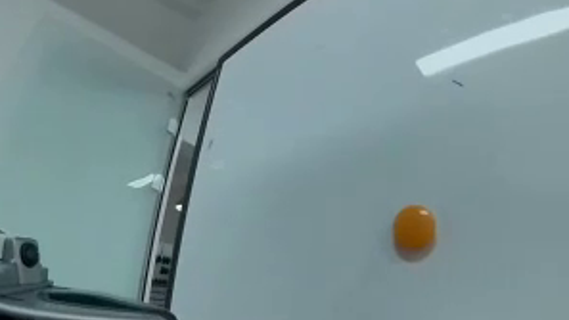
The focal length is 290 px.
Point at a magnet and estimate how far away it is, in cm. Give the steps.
Pixel: (414, 228)
Opposite edges: (415, 205), (415, 259)
Size in pixels = 259 - 205 = 54 px
Physical size ~ 3.8 cm
Depth = focal length * physical size / size in pixels = 290 * 3.8 / 54 = 20.4 cm
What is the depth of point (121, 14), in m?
1.62
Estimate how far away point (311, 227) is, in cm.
27.2
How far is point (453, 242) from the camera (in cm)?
18.0
